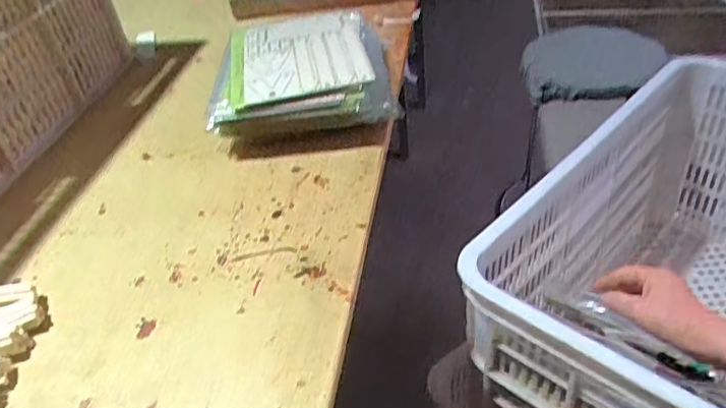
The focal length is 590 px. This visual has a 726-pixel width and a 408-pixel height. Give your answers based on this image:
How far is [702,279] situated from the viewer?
0.96 m

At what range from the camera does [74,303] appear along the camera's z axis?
0.47m

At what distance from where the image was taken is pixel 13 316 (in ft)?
1.41

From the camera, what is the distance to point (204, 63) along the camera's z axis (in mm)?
784

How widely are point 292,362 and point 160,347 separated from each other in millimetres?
99

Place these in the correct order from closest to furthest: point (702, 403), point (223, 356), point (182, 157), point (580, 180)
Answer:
point (223, 356)
point (702, 403)
point (182, 157)
point (580, 180)

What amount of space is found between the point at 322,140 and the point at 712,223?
0.75 m

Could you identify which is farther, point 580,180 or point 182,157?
point 580,180

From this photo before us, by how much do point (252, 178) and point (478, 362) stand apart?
0.31 meters

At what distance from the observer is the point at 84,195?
57.3 cm

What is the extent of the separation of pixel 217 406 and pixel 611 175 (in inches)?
26.52

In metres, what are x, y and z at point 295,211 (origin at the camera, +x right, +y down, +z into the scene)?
(-0.060, 0.006, 0.525)

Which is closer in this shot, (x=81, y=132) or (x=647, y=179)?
(x=81, y=132)

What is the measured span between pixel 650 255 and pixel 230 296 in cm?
81.9

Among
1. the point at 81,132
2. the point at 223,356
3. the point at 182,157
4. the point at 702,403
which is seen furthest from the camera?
the point at 81,132

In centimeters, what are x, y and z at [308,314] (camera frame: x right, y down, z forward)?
(-3.9, 8.0, 42.7)

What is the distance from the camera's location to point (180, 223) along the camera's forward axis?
0.53 meters

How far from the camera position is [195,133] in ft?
2.08

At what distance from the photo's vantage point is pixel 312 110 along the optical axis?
0.58 meters

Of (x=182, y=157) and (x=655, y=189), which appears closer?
(x=182, y=157)

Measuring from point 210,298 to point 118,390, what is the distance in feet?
0.30

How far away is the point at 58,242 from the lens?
20.63 inches

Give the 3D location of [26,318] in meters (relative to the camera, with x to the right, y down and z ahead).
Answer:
(-0.246, 0.084, 0.432)
